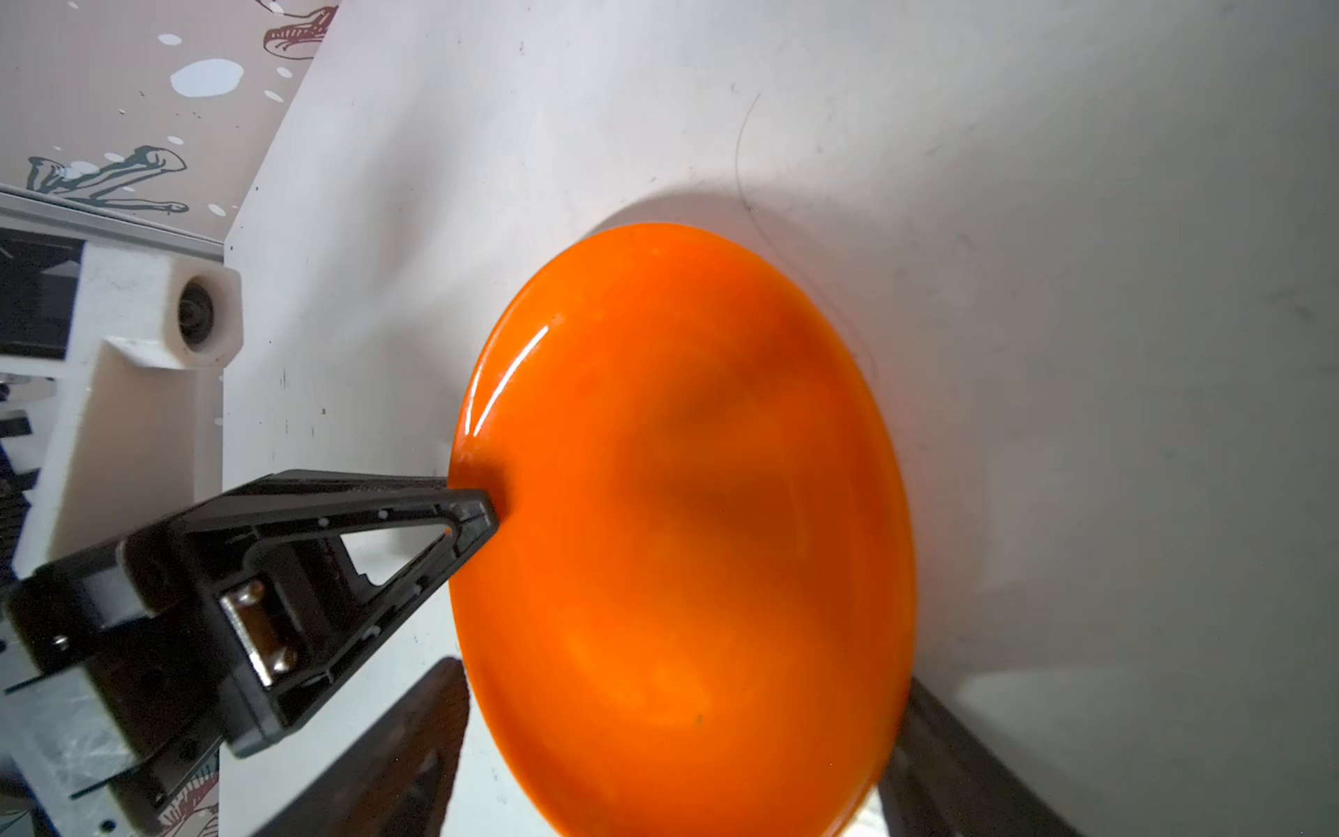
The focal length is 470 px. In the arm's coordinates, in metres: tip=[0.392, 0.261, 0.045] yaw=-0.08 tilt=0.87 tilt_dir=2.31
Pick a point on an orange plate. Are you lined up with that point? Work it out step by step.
Orange plate: pixel (685, 597)
Where the gripper would land if it went straight down: (726, 644)
Gap right in the image ≈ -0.011 m
Gap up in the image ≈ 0.009 m
Image right, in the arm's axes = (cos(yaw), sin(yaw)) = (cos(-0.08), sin(-0.08)) = (0.997, -0.080)
Image up, in the arm's axes = (-sin(yaw), cos(yaw)) = (0.080, 0.997)
Move = gap right * image right + gap up * image up = -0.011 * (0.997, -0.080) + 0.009 * (0.080, 0.997) = (-0.010, 0.010) m
Target = tip + move = (0.392, 0.261) + (-0.010, 0.010) = (0.382, 0.271) m
Distance to move = sqrt((-0.010)^2 + 0.010^2) = 0.014 m
Lined up (within 0.02 m)? 0.014 < 0.02, so yes
